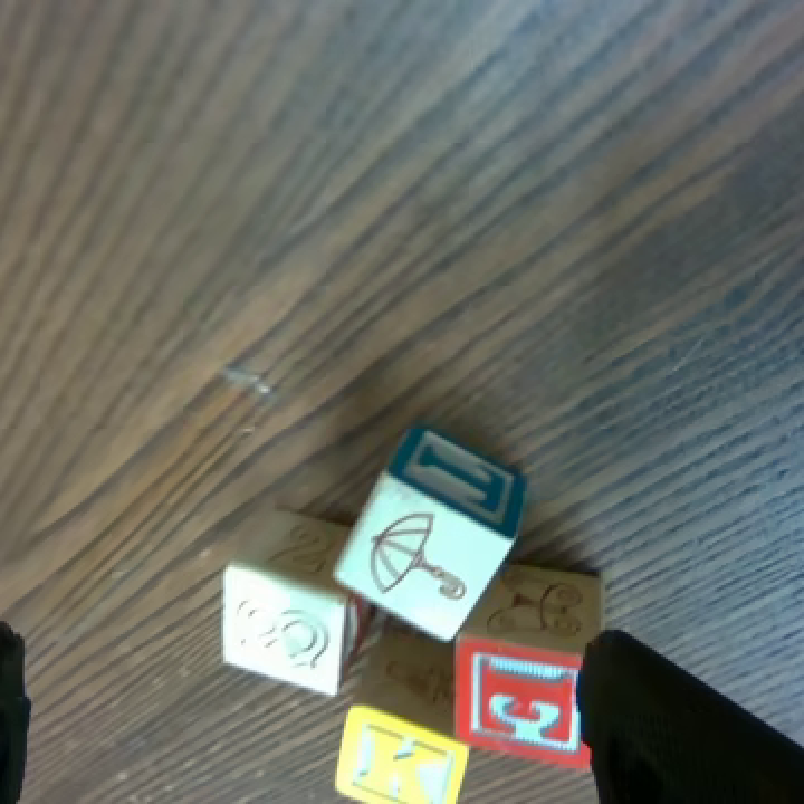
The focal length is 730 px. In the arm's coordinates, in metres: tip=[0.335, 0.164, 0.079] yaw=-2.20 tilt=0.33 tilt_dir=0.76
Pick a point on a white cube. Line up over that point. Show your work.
White cube: pixel (438, 525)
Going straight down, the gripper lands at: (420, 462)
Offset right in the picture ≈ 0.005 m
Offset up in the picture ≈ -0.011 m
Picture right, in the arm's axes = (cos(yaw), sin(yaw)) = (cos(-2.20), sin(-2.20)) = (-0.589, -0.808)
Picture up, in the arm's axes = (-sin(yaw), cos(yaw)) = (0.808, -0.589)
Move = offset right · picture right + offset up · picture up = 0.005 · (-0.589, -0.808) + (-0.011) · (0.808, -0.589) = (-0.012, 0.002) m
Target = tip + move = (0.335, 0.164) + (-0.012, 0.002) = (0.323, 0.166) m
Length of the move = √((-0.012)² + 0.002²) = 0.012 m
Lined up to begin with (within 0.02 m)? 0.012 < 0.02, so yes
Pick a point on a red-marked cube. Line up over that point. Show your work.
Red-marked cube: pixel (537, 617)
Going straight down, the gripper lands at: (420, 462)
Offset right in the picture ≈ 0.027 m
Offset up in the picture ≈ -0.035 m
Picture right, in the arm's axes = (cos(yaw), sin(yaw)) = (cos(-2.20), sin(-2.20)) = (-0.589, -0.808)
Picture up, in the arm's axes = (-sin(yaw), cos(yaw)) = (0.808, -0.589)
Move = offset right · picture right + offset up · picture up = 0.027 · (-0.589, -0.808) + (-0.035) · (0.808, -0.589) = (-0.044, -0.001) m
Target = tip + move = (0.335, 0.164) + (-0.044, -0.001) = (0.291, 0.163) m
Length of the move = √((-0.044)² + (-0.001)²) = 0.044 m
Lined up to begin with (within 0.02 m)? 0.044 ≥ 0.02, so no
